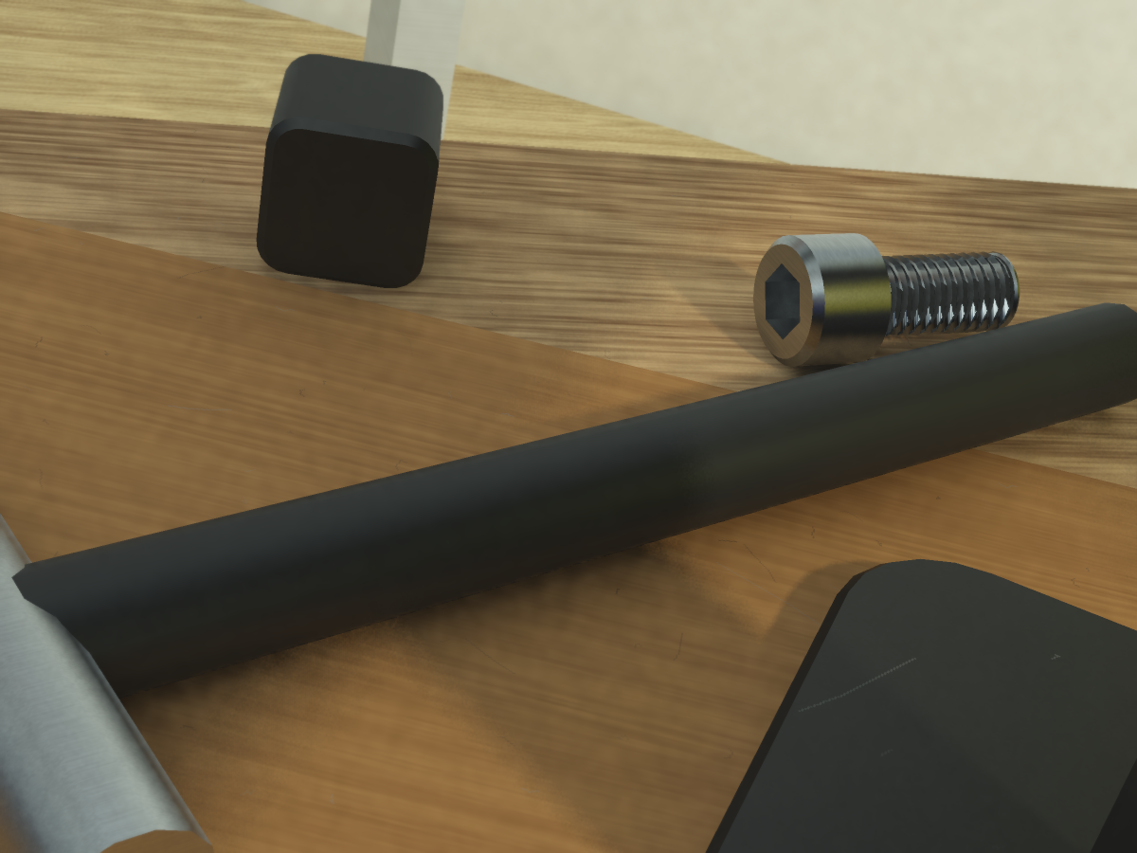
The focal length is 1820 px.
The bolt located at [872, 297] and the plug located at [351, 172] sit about 0.12 m from each other.
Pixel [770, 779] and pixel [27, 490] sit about 0.15 m from each other.
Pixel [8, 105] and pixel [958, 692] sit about 2.23 m from each other.
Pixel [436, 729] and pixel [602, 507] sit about 0.05 m from each other.
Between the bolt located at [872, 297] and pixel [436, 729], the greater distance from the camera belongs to the bolt located at [872, 297].
